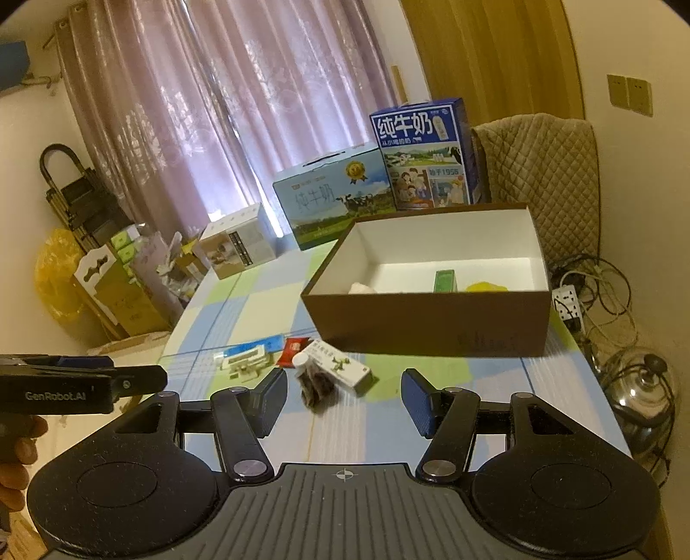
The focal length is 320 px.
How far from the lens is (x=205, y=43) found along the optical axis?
116.9 cm

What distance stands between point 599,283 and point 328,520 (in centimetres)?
111.2

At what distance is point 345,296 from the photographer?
0.432 m

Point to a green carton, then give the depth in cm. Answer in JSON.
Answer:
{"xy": [445, 280], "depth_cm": 48.6}

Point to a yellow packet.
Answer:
(484,286)

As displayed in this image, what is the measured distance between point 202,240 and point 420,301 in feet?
2.109

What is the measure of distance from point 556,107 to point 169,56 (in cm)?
181.5

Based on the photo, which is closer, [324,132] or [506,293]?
[506,293]

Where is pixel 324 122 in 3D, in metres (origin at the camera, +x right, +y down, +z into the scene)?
(-0.101, -0.913, 1.504)

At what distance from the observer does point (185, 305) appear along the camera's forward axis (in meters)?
1.394

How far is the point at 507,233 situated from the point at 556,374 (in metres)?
0.281

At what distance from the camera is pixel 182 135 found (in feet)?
4.875

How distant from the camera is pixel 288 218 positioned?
79.2 cm

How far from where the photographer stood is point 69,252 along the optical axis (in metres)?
1.224

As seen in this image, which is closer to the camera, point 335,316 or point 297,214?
point 335,316

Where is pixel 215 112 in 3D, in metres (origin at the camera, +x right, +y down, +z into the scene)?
(-0.673, -0.980, 1.399)

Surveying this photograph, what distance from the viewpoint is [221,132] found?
58.37 inches

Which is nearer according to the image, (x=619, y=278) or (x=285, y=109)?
(x=619, y=278)

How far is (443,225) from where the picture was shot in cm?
56.8
